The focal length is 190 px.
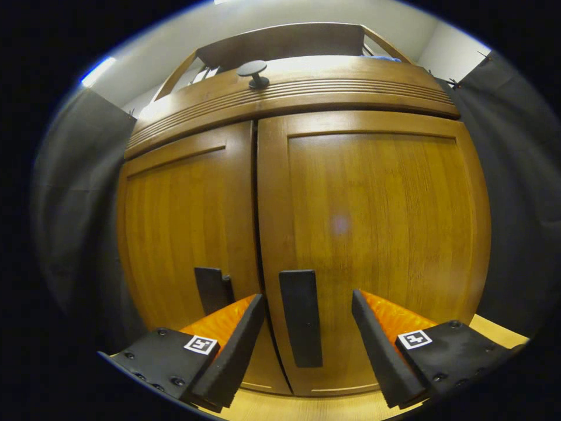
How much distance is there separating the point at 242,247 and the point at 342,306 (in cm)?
12.8

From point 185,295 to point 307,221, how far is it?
0.645ft

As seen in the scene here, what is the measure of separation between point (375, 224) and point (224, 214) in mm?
161

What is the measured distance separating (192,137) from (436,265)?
1.159 ft

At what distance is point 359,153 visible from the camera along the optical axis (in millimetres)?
177

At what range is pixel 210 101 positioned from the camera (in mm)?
225

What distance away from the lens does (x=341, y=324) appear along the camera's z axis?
16.2 cm

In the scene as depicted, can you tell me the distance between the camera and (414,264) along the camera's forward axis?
0.493 ft

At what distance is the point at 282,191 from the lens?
0.19 metres

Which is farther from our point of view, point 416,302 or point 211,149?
point 211,149

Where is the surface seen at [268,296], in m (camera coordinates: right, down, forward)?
(-0.015, 0.104, 0.182)

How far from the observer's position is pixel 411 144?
0.16 metres

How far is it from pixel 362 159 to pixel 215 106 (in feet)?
0.71

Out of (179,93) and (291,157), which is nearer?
(291,157)

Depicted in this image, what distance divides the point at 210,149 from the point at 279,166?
0.319 ft

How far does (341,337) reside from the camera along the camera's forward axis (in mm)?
159

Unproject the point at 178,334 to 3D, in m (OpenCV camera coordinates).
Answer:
(-0.058, 0.073, 0.067)

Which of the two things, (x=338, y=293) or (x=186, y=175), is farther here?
(x=186, y=175)

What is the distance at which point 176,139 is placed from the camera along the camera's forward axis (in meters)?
0.23

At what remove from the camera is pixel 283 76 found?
0.21 metres

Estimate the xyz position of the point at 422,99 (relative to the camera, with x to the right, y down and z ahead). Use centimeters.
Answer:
(19.3, -18.4, 16.2)
